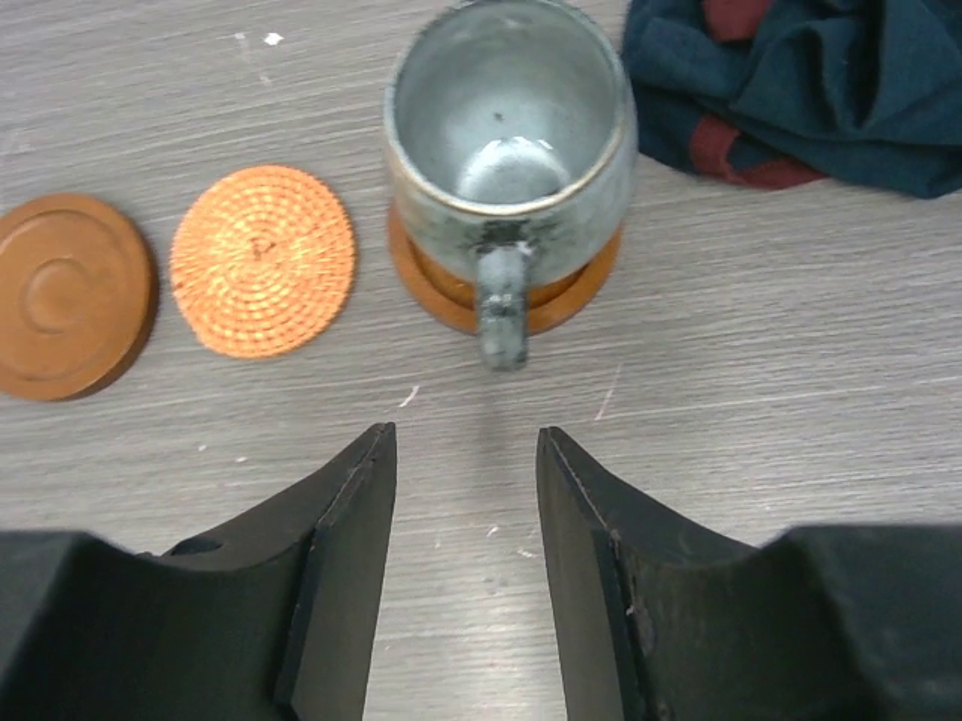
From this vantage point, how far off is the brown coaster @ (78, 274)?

30.3 centimeters

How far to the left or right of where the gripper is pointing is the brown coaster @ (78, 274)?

left 20.2 centimeters

